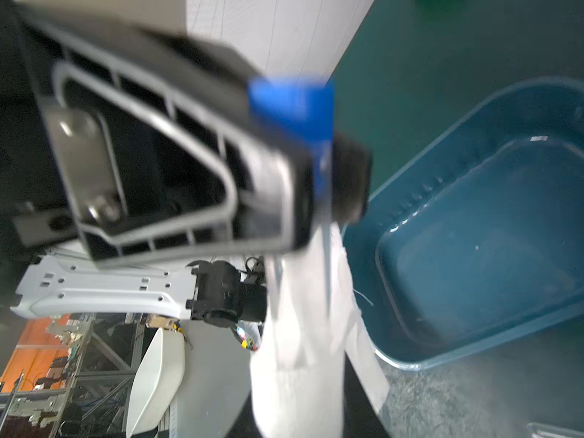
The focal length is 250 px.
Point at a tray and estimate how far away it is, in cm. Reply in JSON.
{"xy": [496, 242], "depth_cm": 23.7}
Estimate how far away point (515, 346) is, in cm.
20.6
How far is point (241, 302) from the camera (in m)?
0.403
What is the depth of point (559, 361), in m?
0.186
